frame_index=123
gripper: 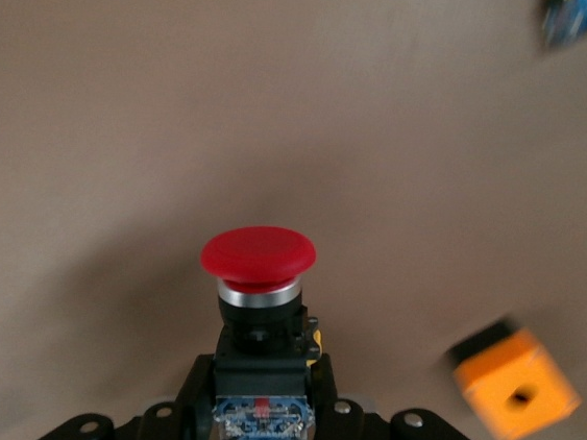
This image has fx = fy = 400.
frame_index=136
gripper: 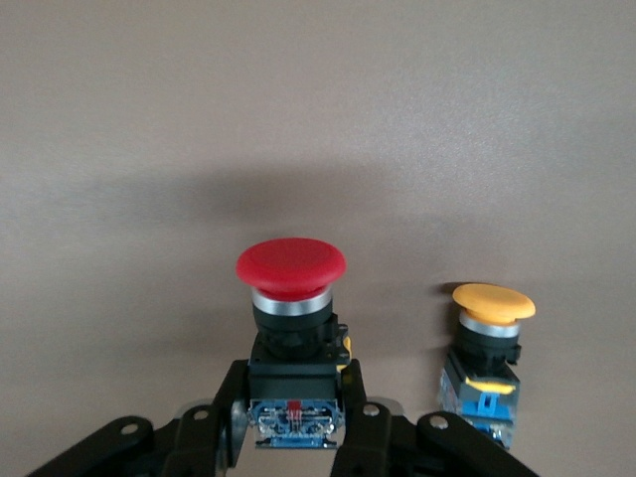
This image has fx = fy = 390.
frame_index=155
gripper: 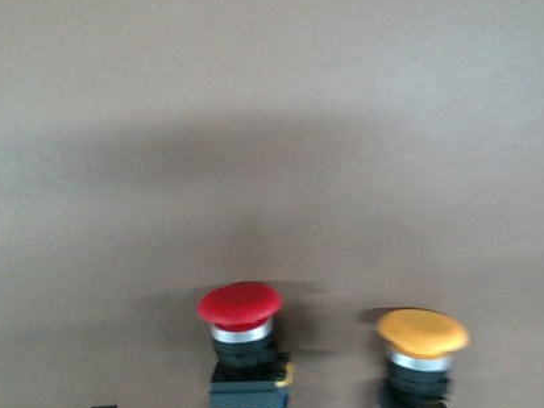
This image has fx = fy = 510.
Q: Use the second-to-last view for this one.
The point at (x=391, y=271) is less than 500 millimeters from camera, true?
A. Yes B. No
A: A
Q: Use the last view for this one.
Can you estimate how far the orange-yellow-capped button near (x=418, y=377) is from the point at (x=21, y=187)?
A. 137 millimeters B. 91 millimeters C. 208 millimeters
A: C
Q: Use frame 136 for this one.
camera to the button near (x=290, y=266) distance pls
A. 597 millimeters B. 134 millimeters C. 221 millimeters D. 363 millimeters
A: B
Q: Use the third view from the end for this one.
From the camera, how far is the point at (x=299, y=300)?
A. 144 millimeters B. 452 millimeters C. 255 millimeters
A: A
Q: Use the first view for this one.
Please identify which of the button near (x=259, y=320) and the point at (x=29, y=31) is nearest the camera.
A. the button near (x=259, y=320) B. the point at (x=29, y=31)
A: A
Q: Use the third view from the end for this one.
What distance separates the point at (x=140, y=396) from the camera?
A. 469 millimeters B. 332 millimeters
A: A
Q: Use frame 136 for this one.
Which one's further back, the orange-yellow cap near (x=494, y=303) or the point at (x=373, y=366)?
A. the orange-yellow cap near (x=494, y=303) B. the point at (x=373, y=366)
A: B
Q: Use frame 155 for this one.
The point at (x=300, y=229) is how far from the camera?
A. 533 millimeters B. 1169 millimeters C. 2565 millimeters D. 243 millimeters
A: D
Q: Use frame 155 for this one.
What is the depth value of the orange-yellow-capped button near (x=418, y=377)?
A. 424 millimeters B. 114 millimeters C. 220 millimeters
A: C
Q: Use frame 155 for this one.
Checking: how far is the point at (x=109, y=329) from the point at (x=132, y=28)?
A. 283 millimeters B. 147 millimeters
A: B
